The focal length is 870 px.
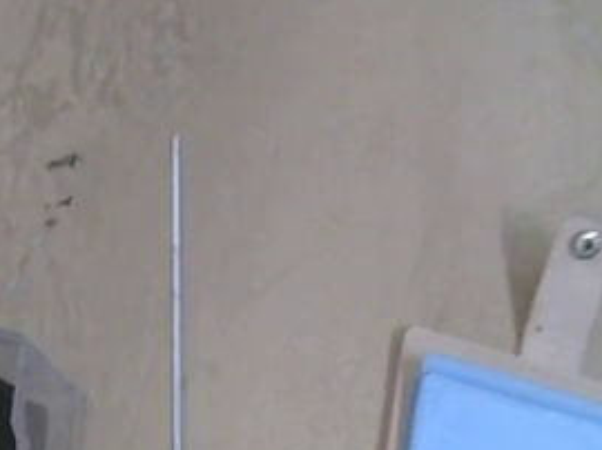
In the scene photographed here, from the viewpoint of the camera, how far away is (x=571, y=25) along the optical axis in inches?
15.91

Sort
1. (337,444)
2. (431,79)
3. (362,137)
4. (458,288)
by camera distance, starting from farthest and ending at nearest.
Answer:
(431,79), (362,137), (458,288), (337,444)

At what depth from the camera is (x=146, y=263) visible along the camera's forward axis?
28.7 centimetres

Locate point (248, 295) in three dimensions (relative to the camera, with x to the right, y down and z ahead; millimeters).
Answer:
(-18, 24, 293)

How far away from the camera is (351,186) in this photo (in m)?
0.327

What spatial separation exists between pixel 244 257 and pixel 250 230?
0.036 feet

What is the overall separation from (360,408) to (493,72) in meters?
0.164

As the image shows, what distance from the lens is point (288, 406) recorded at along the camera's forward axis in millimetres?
277

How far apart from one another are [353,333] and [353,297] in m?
0.013

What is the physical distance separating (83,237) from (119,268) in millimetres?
16

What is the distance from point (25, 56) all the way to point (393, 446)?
0.189 m

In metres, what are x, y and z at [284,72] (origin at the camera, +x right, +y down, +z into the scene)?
(-0.007, -0.060, 0.344)

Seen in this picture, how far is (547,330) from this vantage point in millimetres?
315

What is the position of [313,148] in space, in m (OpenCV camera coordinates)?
(0.004, -0.029, 0.330)

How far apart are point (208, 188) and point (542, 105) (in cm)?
15.1

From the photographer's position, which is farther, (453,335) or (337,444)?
(453,335)

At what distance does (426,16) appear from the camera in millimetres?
382

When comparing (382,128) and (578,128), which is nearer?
(382,128)

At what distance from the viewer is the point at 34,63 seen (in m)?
0.313

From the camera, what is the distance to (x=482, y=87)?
370 millimetres

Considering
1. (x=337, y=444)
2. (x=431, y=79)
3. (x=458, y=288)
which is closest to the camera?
(x=337, y=444)

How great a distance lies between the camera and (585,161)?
0.365 m

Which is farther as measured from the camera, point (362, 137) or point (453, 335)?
point (362, 137)
